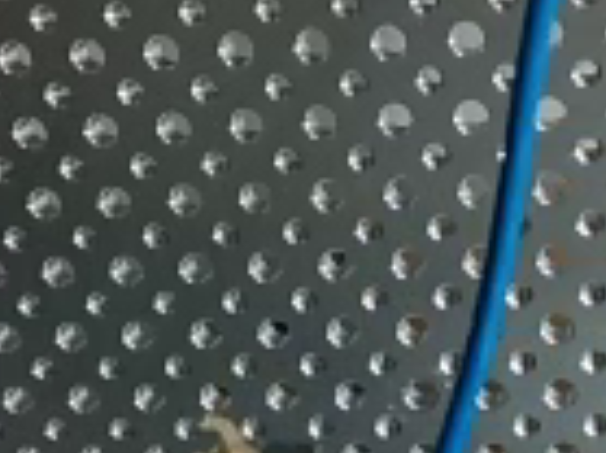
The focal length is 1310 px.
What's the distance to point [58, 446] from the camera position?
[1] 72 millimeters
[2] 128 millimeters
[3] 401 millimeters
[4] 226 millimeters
3
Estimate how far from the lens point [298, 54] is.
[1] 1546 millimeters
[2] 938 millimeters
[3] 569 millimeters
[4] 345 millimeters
4
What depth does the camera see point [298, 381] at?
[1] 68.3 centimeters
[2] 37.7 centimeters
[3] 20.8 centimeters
2
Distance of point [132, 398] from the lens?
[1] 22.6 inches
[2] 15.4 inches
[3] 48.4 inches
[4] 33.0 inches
2
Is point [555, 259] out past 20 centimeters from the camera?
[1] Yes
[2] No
1
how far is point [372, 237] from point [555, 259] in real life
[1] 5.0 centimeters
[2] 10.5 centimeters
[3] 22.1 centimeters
1
